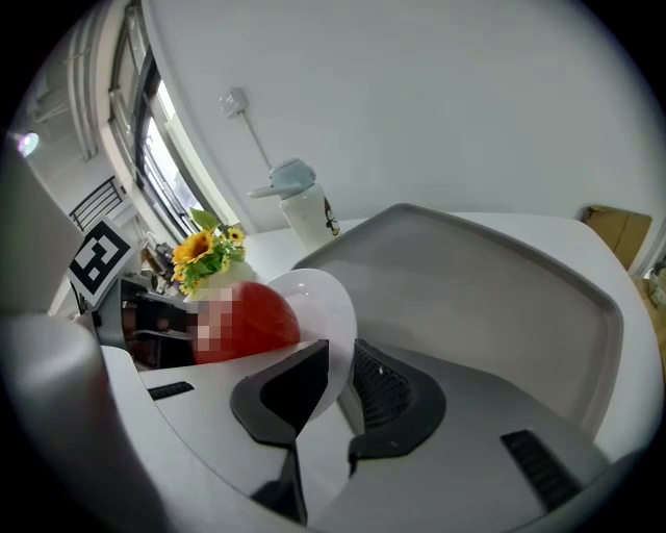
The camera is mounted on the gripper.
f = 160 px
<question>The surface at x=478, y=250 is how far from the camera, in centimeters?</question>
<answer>16.1</answer>
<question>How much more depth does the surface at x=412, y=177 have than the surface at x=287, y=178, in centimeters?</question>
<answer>14.9</answer>
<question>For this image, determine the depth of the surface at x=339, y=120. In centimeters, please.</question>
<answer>32.4</answer>
